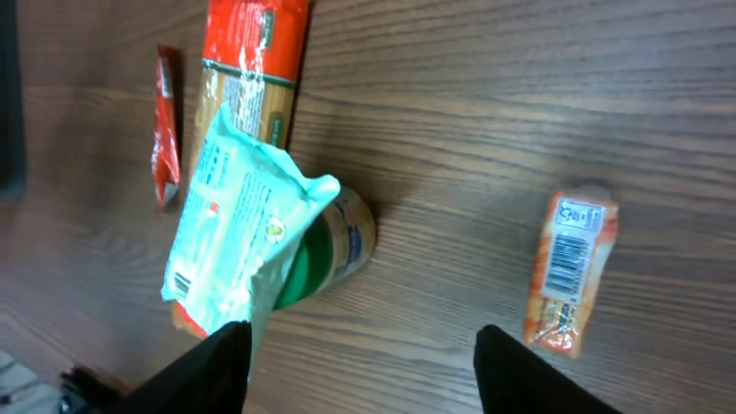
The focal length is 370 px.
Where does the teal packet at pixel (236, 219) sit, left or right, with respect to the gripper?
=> left
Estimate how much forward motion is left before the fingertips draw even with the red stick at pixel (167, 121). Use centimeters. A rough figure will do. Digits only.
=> 26
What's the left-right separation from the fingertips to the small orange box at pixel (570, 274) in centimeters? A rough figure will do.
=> 9 to the right
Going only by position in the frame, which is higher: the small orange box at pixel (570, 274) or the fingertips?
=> The small orange box at pixel (570, 274).
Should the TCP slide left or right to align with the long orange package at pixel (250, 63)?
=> left
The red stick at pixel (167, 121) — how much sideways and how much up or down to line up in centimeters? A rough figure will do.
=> 18 to the left, then 0 up
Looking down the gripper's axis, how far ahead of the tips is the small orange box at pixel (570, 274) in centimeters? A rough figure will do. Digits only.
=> 6
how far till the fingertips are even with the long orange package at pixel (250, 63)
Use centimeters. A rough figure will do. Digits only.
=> 20
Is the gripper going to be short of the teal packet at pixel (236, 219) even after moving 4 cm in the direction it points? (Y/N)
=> Y.
